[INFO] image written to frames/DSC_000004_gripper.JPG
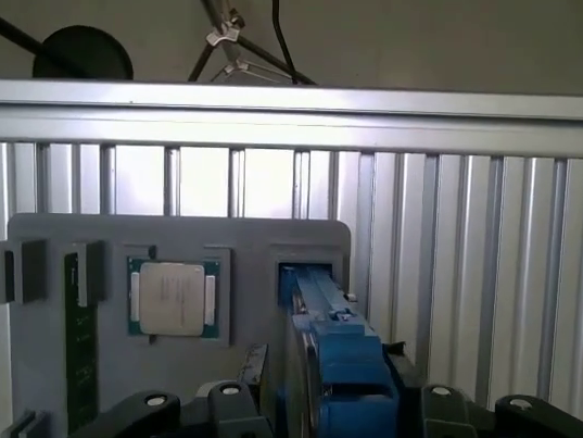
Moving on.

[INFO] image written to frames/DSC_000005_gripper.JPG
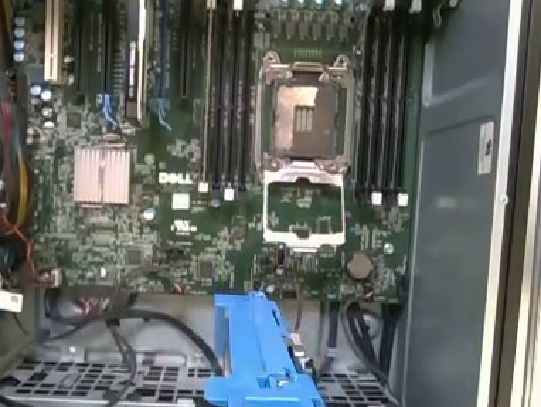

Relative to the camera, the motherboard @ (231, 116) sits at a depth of four hundred forty-three millimetres.
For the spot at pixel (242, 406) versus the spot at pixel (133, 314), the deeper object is the spot at pixel (133, 314).
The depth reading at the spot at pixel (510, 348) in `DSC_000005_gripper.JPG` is three hundred sixteen millimetres.
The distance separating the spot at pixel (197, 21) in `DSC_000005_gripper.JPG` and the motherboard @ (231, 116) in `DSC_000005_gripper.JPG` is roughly seventy-seven millimetres.
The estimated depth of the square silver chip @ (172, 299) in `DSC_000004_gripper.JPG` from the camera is two hundred forty-two millimetres.
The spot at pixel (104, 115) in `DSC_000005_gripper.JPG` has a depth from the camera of four hundred thirty-six millimetres.
